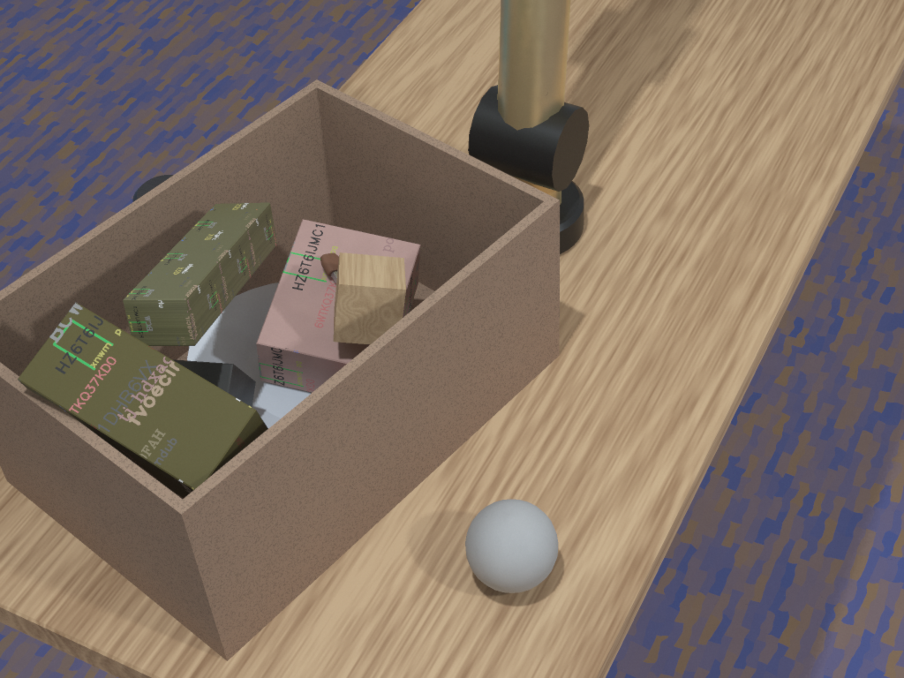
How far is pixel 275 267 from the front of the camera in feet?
4.114

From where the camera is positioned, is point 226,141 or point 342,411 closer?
point 342,411

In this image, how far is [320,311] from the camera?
111.3cm

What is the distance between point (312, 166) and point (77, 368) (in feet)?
1.174

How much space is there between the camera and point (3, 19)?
3366mm

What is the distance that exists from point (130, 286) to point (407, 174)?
9.58 inches

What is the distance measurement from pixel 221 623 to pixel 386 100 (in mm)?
664

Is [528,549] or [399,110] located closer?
[528,549]

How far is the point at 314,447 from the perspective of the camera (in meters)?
0.960

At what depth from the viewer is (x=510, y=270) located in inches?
41.69

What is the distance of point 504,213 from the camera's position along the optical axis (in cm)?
111.1

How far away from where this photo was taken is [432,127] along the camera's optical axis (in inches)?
55.89

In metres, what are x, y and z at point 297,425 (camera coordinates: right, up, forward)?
(-0.102, -0.057, 0.931)

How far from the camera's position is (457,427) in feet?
3.632

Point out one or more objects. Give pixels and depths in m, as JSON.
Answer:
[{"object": "block", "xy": [367, 297], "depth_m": 1.049}]

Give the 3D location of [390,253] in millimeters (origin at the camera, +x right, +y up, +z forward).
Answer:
(-50, 69, 1148)

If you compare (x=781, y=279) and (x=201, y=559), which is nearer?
(x=201, y=559)

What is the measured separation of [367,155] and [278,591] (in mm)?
387
